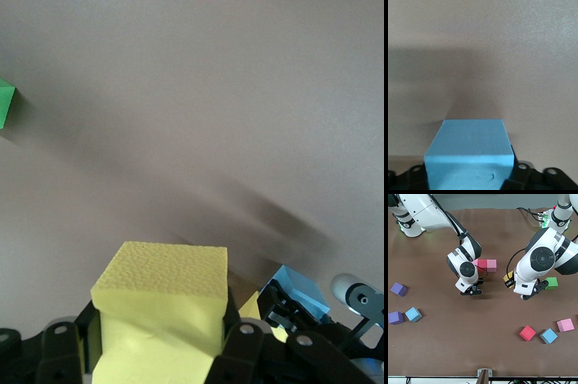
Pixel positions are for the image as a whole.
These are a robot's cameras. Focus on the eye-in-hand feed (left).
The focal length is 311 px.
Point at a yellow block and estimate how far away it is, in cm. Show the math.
Position in the image: (161, 295)
Edge pixels: (99, 313), (225, 313)
Size in the image = 225 − 99 = 126 px
Real size ≈ 5.3 cm
Depth = focal length × real size / size in the image = 311 × 5.3 / 126 = 13.1 cm
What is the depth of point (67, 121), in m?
0.405
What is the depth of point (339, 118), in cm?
37.4
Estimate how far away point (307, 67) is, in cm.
35.7
